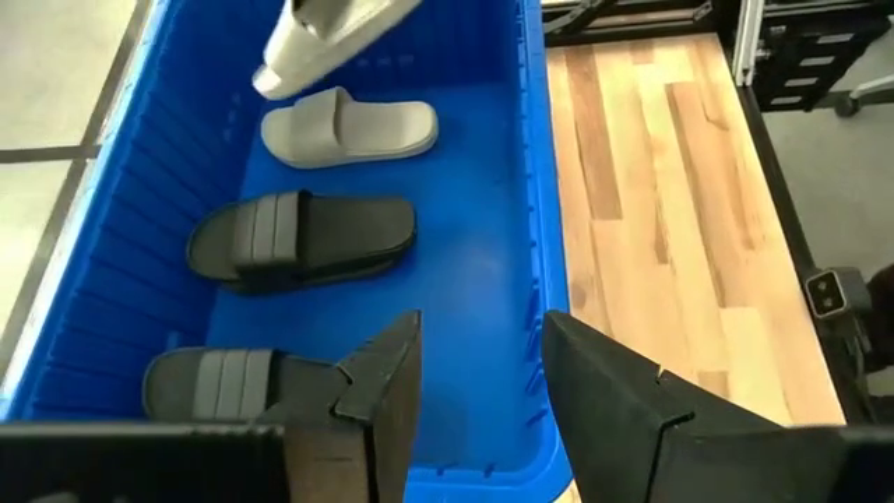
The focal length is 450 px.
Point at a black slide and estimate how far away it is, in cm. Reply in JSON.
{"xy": [289, 239], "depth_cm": 48.2}
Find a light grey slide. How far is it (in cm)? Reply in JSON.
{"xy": [327, 132], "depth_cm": 61.1}
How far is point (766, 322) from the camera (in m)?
0.50
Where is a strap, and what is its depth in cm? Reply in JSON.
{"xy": [233, 369], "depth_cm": 41.8}
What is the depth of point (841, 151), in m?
1.46
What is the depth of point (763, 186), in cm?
56.2
